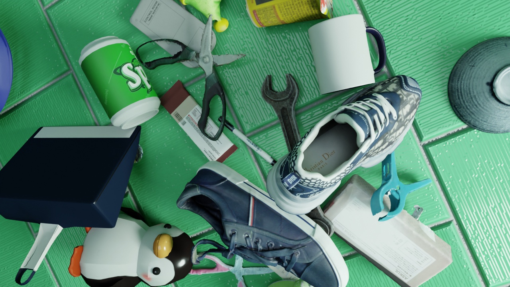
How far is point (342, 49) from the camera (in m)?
0.497
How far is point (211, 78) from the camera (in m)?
0.599
